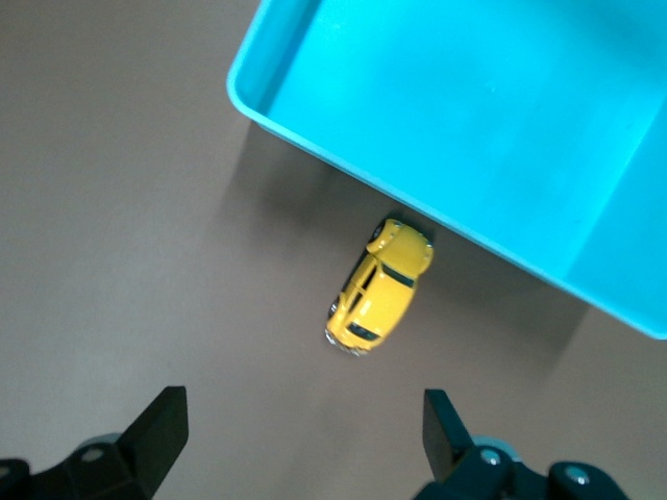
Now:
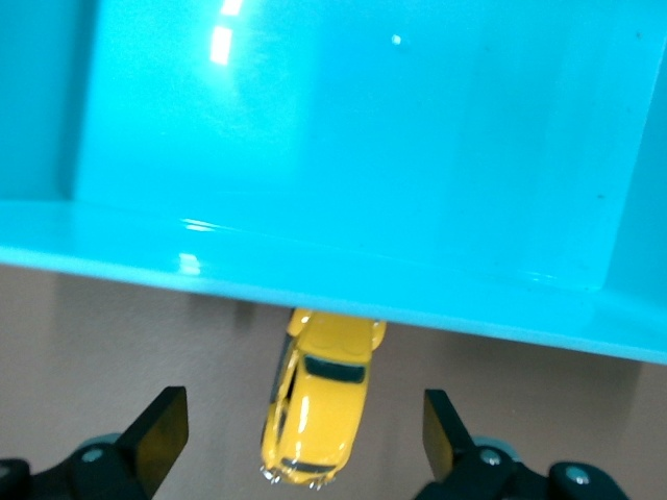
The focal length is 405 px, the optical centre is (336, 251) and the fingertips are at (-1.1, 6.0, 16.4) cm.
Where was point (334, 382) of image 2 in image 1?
[396, 282]
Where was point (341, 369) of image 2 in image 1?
[401, 277]
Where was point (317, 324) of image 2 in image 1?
[392, 246]
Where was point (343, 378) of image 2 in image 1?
[402, 281]
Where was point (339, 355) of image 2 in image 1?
[401, 269]
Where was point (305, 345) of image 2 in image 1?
[383, 256]
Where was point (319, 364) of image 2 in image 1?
[389, 269]
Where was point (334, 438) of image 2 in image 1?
[387, 317]
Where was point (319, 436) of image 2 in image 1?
[378, 313]
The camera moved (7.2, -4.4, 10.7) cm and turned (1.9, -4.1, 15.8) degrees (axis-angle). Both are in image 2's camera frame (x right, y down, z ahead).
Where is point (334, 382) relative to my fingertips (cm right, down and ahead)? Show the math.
In image 1: (396, 282)
Lens distortion: small
With the camera's turn undone = (396, 282) rotated by (-1.9, 4.1, -15.8) degrees = (434, 274)
Disparity in y = 274 − 382 = -108 px
Pixels from centre = 274 − 251 = 23 px
Depth = (focal length × move down − pixels from centre × move ahead) ÷ disparity = (405 × (-4.4) − 23 × 10.7) ÷ (-108) = (-1782 − 246.1) ÷ (-108) = -2028.1 ÷ (-108) = 18.8 cm
Right of the camera = (x − centre x) × depth ÷ focal length = (334 − 336) × 18.8 ÷ 405 = -0.1 cm
Down from the camera = (y − centre y) × depth ÷ focal length = (382 − 251) × 18.8 ÷ 405 = 6.1 cm
From the fingertips = (right, down, depth) − fingertips = (-0.1, 6.1, 18.8) − (-1.1, 6.0, 16.4) = (1.0, 0.1, 2.4) cm
Between the fingers? no
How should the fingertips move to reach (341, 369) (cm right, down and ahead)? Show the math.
In image 1: (401, 277)
Lens distortion: small
With the camera's turn undone = (401, 277) rotated by (-1.9, 4.1, -15.8) degrees = (438, 268)
Disparity in y = 268 − 369 = -101 px
Pixels from centre = 268 − 251 = 17 px
Depth = (focal length × move down − pixels from centre × move ahead) ÷ disparity = (405 × (-4.4) − 17 × 10.7) ÷ (-101) = (-1782 − 181.9) ÷ (-101) = -1963.9 ÷ (-101) = 19.4 cm
Right of the camera = (x − centre x) × depth ÷ focal length = (341 − 336) × 19.4 ÷ 405 = 0.2 cm
Down from the camera = (y − centre y) × depth ÷ focal length = (369 − 251) × 19.4 ÷ 405 = 5.7 cm
From the fingertips = (right, down, depth) − fingertips = (0.2, 5.7, 19.4) − (-1.1, 6.0, 16.4) = (1.3, -0.3, 3.0) cm
Between the fingers? no
